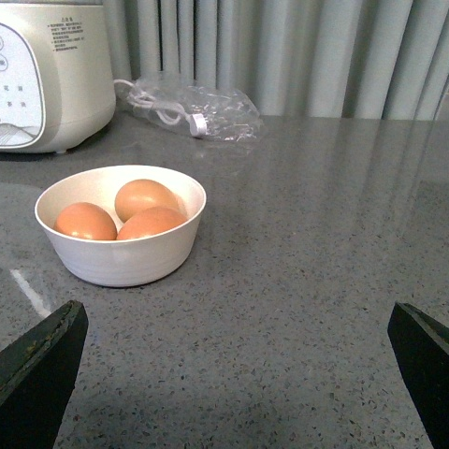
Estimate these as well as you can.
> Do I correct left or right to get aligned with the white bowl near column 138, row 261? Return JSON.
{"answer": "left"}
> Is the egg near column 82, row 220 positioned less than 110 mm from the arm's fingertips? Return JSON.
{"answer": false}
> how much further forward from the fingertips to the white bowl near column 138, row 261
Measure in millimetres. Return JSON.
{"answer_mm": 115}
